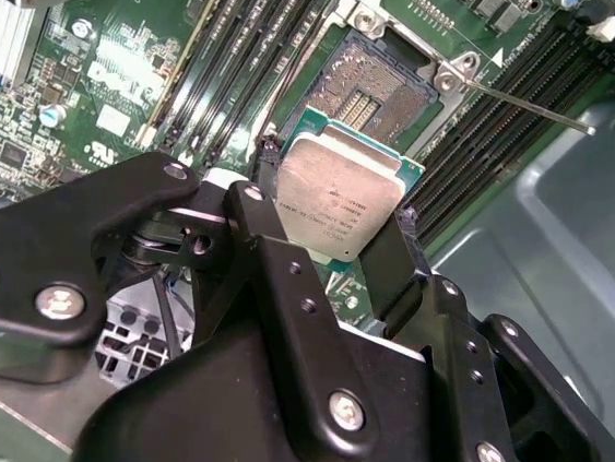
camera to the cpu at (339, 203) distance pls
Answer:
6.1 inches
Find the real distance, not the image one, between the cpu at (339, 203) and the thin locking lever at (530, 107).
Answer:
3.0 inches
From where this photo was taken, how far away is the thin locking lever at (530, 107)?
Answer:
6.1 inches
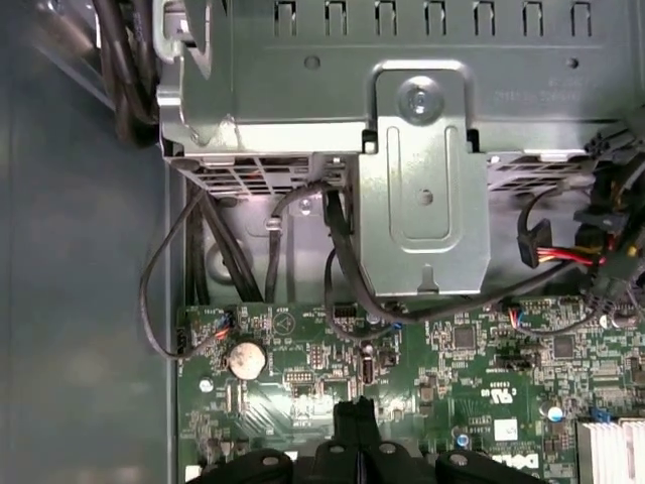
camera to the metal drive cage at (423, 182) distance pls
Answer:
5.8 inches
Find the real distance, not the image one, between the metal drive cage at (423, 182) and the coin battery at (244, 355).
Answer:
5.3 inches
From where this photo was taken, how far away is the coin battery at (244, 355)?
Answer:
8.5 inches
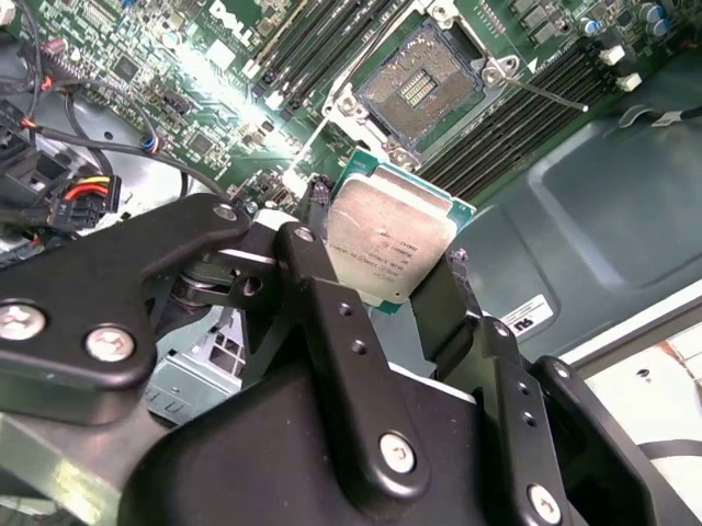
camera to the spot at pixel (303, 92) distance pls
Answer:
10.1 inches
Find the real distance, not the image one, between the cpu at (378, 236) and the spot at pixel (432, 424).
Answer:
2.9 inches
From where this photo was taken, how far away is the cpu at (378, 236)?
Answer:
5.7 inches
